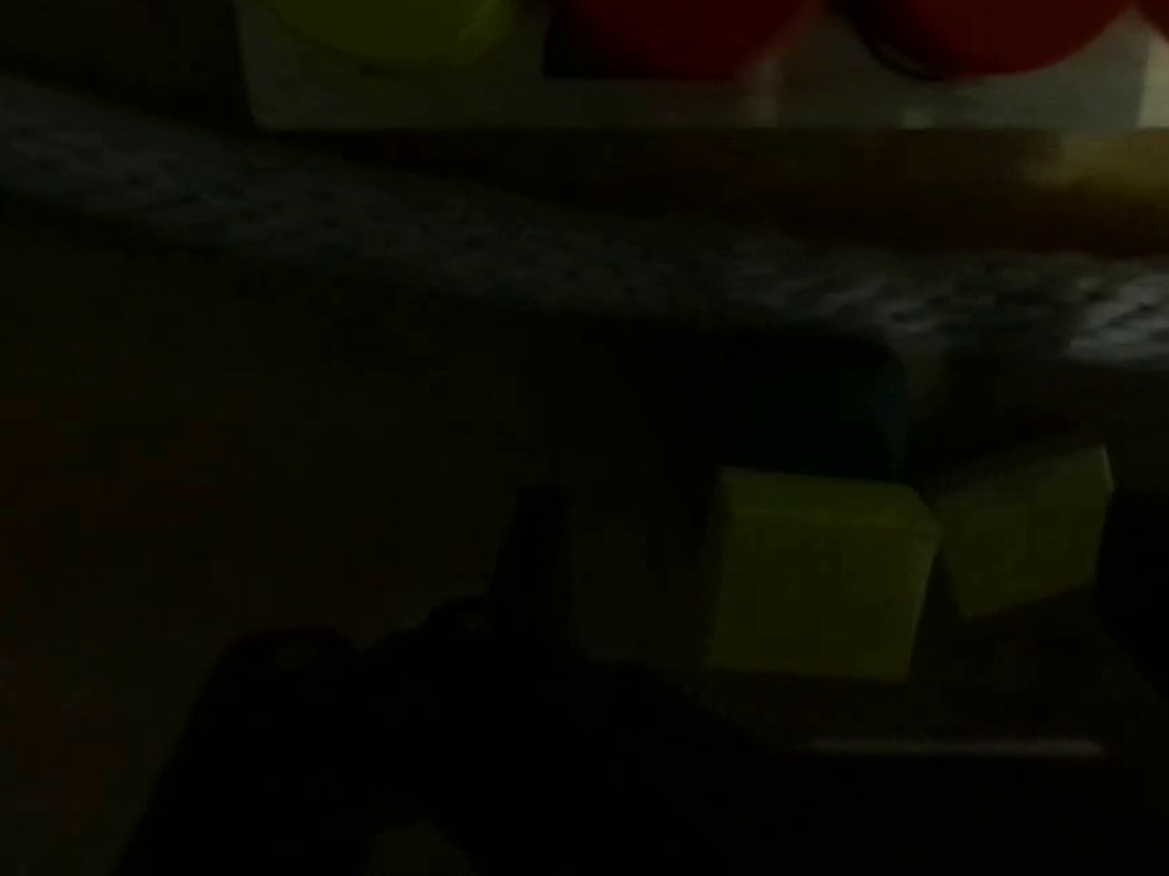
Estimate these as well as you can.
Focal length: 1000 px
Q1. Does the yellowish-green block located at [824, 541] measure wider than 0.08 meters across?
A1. no

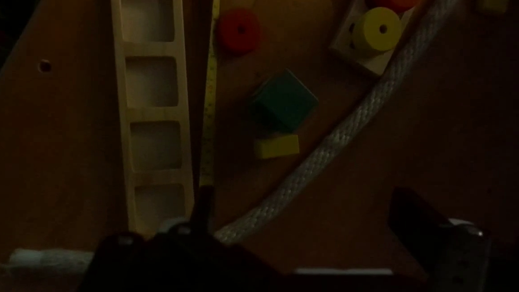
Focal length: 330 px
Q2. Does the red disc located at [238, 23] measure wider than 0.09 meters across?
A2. no

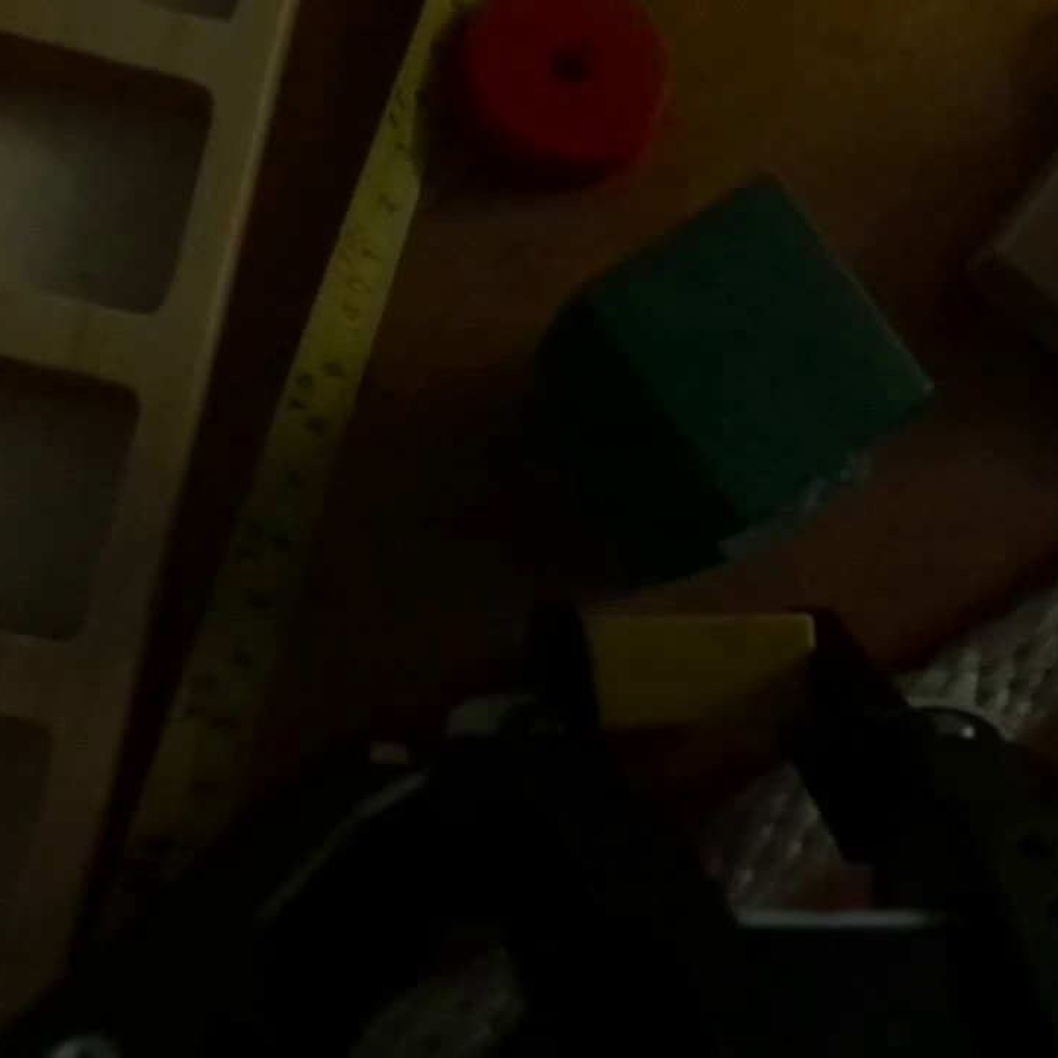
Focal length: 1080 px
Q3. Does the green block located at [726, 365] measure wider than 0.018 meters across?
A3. yes

